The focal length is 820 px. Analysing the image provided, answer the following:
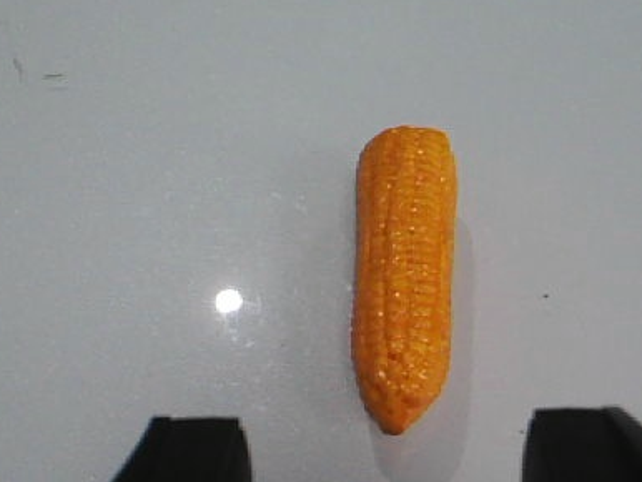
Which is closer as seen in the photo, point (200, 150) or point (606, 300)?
point (606, 300)

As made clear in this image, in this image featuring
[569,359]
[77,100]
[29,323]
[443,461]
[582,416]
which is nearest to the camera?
[582,416]

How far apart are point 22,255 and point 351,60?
0.629 ft

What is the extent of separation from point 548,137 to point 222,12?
0.638 ft

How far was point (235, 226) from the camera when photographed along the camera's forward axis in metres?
0.378

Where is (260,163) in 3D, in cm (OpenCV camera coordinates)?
(-2.9, -3.7, 39.9)

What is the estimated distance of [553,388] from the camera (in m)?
0.324

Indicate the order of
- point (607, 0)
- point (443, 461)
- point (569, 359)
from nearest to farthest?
point (443, 461) → point (569, 359) → point (607, 0)

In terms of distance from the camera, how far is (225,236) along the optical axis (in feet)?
1.230

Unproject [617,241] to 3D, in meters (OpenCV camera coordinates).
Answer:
(0.134, 0.000, 0.363)

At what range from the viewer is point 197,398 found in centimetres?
33.0

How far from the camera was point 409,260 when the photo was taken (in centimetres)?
31.6

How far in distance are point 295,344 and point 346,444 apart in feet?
0.159

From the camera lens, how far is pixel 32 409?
33.1 cm

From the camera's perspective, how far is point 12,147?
41.1 centimetres

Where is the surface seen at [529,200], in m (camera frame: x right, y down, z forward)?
(0.098, -0.019, 0.379)

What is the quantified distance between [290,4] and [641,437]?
0.404 metres

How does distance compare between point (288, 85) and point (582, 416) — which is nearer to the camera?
point (582, 416)

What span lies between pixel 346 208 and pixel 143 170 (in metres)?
0.100

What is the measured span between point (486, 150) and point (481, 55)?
0.221 ft

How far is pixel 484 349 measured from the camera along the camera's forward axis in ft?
1.101

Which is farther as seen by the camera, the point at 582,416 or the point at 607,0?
the point at 607,0

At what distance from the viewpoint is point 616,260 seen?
0.357 m
